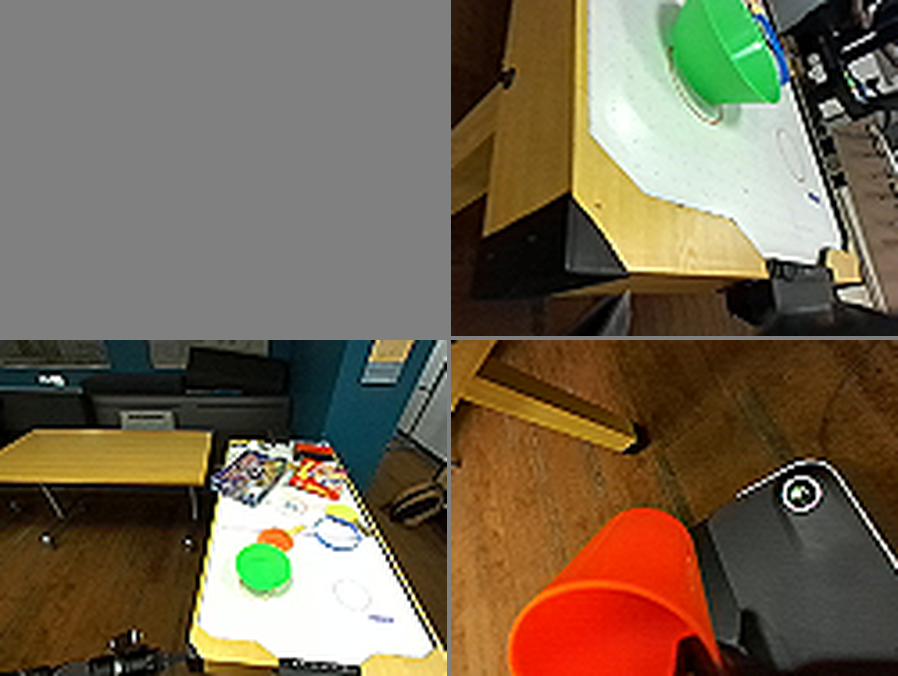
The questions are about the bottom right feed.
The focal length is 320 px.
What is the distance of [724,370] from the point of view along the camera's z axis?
94.2 centimetres

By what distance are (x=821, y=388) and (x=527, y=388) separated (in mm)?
695

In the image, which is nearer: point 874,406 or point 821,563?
point 821,563

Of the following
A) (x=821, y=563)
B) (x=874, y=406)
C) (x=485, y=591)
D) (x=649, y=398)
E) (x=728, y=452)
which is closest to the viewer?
(x=821, y=563)

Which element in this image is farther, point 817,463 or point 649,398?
point 649,398

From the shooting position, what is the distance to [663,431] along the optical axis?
3.448 feet

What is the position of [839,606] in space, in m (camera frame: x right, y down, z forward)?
(0.218, 0.131, 0.445)

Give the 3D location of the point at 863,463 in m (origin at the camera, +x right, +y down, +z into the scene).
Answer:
(0.412, -0.098, 0.733)

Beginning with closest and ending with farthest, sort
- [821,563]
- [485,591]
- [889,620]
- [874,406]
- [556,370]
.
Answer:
[889,620], [821,563], [874,406], [556,370], [485,591]

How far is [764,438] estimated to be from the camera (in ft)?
2.816

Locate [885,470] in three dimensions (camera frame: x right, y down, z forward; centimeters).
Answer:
(44.4, -8.0, 71.2)

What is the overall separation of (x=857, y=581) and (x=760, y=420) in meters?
0.543

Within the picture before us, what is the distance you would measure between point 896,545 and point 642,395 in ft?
2.958

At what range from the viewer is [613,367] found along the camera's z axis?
122.4 cm

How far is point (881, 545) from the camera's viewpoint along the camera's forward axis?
0.435 metres

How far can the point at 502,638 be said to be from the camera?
152.1 centimetres

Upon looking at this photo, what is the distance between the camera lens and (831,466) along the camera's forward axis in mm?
506

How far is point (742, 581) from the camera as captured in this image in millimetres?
534

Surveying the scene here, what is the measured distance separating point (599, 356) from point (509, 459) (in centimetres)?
76.0

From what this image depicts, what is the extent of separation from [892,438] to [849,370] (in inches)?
7.25

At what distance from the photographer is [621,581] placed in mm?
145

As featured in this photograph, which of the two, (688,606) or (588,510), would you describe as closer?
(688,606)

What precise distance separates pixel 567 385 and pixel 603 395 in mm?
270
